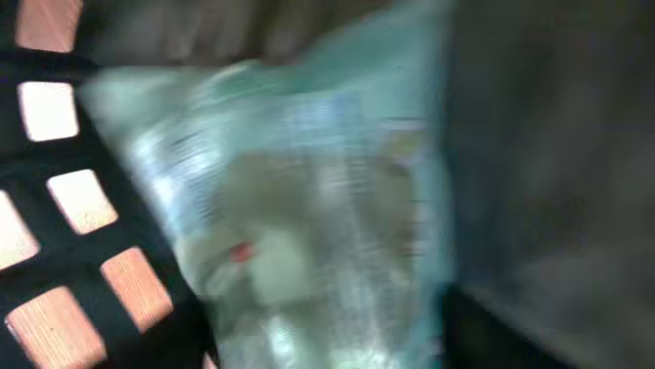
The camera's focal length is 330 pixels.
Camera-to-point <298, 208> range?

Point <298, 208> appears at a camera distance of 0.098 m.

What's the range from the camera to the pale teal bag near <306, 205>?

The pale teal bag near <306, 205> is at a depth of 0.098 m.

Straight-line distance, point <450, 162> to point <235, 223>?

The actual distance between point <450, 162> and point <235, 223> is close to 0.069 m.

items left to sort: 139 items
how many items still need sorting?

there are 139 items left to sort.

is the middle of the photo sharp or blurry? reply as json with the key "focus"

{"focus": "blurry"}

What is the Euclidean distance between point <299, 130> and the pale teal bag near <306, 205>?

A string stretched from point <299, 130> to the pale teal bag near <306, 205> would measure 0.023 m.

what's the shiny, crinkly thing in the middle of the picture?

a plastic bag or packet

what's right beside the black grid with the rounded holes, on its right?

a shiny pale teal packet

